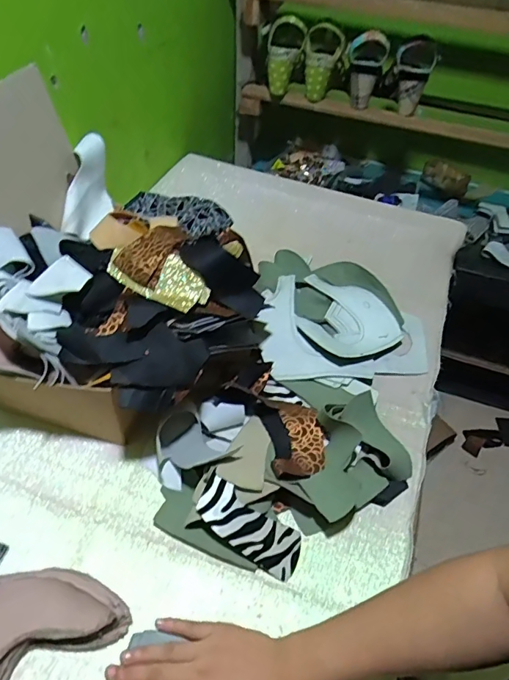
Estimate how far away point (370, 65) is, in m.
0.948
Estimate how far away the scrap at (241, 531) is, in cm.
49.9
